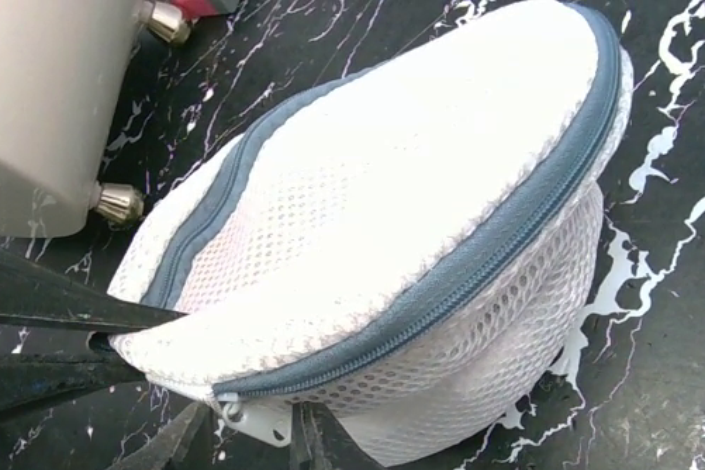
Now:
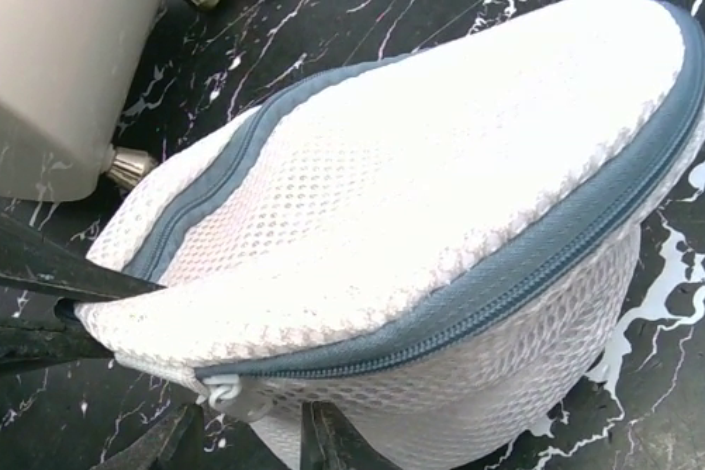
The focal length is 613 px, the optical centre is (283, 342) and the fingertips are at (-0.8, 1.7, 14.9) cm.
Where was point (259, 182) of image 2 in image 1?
[252, 205]
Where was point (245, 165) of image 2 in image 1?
[236, 191]
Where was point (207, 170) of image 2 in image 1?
[203, 200]
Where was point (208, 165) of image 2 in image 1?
[204, 195]
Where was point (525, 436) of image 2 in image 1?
[498, 429]
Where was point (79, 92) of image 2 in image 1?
[62, 135]
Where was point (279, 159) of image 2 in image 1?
[267, 182]
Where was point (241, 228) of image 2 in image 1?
[242, 251]
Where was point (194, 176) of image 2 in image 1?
[193, 207]
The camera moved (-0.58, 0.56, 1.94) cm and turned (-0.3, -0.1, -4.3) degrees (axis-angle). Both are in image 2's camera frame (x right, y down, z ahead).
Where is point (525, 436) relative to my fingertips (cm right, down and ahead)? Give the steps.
Same point in image 1: (498, 429)
Lens distortion: small
With the camera's turn undone = (498, 429) rotated by (0.3, 0.1, 4.3) degrees = (492, 442)
Parallax in x = 492 − 525 = -33 px
Pixels from centre = 492 − 283 = 209 px
Depth = (focal length × move right − pixels from centre × move ahead) / parallax = (613 × (-0.58) − 209 × 1.94) / (-33) = (-355.54 − 405.46) / (-33) = -761 / (-33) = 23.1 cm
Right of the camera = (x − centre x) × depth / focal length = (525 − 283) × 23.1 / 613 = 9.1 cm
Down from the camera = (y − centre y) × depth / focal length = (436 − 342) × 23.1 / 613 = 3.5 cm
Offset = (right, down, depth) − fingertips = (9.1, 3.5, 23.1) − (-0.8, 1.7, 14.9) = (9.9, 1.8, 8.2) cm
Between the fingers? no
